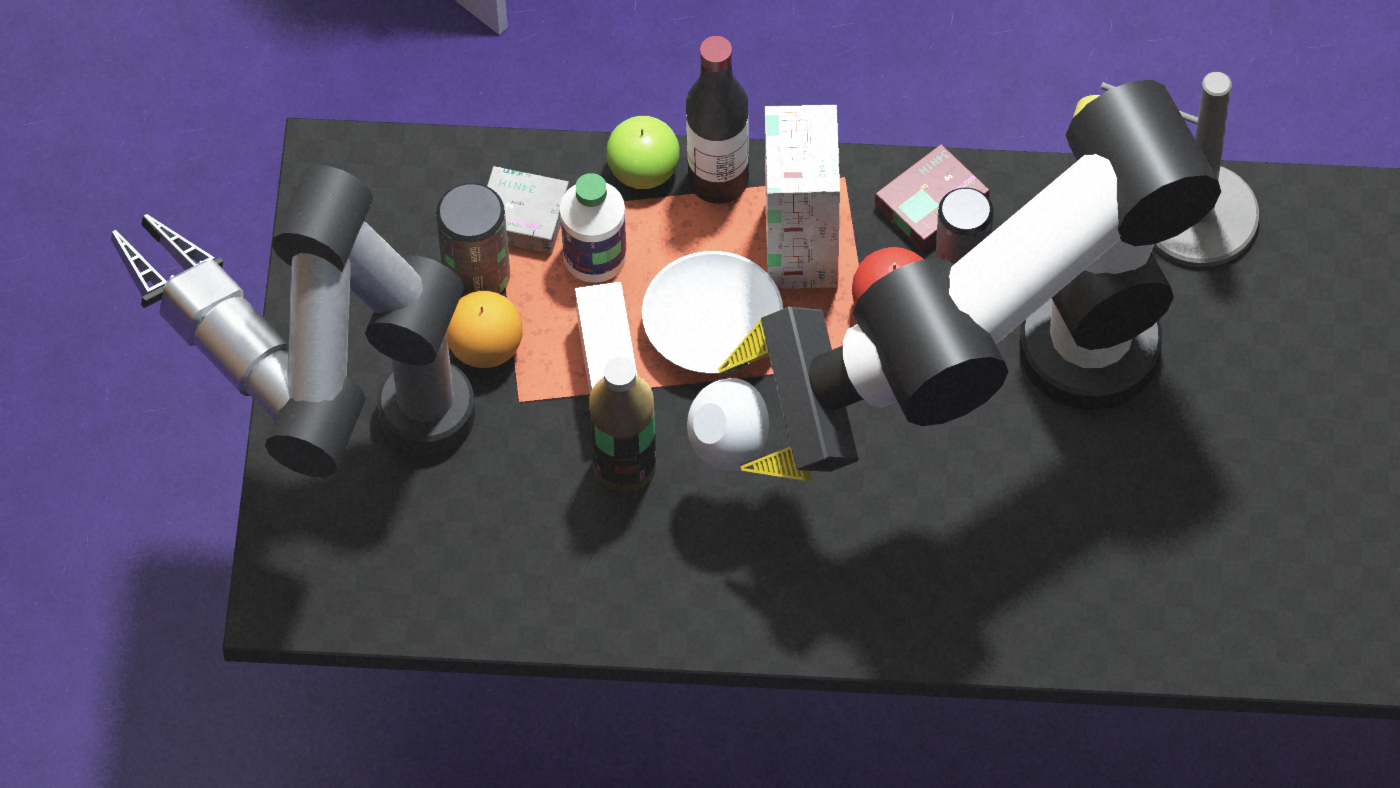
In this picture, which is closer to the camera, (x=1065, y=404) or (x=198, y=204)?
(x=1065, y=404)

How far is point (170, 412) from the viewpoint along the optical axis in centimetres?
575.2

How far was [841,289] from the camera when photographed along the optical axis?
5069 millimetres

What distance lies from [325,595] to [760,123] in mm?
1208

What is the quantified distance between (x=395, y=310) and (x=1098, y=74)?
140.5 cm

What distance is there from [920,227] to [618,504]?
0.41 meters

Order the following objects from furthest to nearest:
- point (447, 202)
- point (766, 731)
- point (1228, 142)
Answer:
point (1228, 142) → point (766, 731) → point (447, 202)

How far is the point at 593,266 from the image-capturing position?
5049 millimetres

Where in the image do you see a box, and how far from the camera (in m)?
[802, 196], 4.921 m

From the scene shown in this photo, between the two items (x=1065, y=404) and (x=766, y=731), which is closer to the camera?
(x=1065, y=404)

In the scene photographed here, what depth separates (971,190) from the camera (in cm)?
496.7

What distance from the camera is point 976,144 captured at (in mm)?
5910

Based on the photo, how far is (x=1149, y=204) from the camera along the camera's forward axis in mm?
4709

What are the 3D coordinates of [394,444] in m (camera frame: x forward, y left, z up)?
(4.986, 0.293, -0.048)

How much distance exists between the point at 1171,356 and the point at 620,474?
0.55 metres

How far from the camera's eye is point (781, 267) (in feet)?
16.52

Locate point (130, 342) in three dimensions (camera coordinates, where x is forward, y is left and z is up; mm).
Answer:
(5797, 635, 57)

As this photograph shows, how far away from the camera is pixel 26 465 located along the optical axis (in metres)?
5.72
